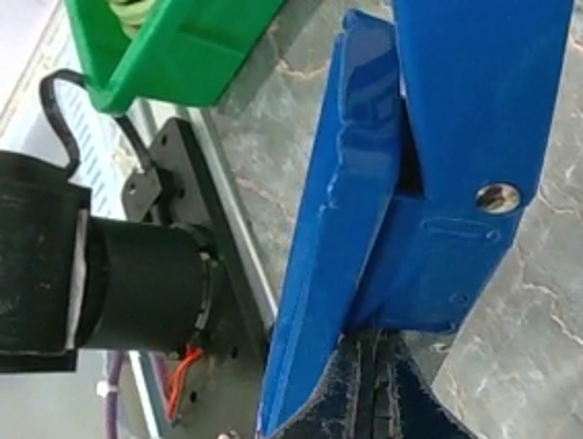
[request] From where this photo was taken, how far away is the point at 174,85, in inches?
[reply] About 16.5in
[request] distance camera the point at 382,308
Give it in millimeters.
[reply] About 136mm
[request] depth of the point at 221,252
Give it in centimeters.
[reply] About 40.1cm
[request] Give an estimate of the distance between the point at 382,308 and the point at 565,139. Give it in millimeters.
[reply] About 158mm
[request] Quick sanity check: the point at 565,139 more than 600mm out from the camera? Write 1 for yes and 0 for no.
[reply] 0
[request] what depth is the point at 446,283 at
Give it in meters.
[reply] About 0.131m
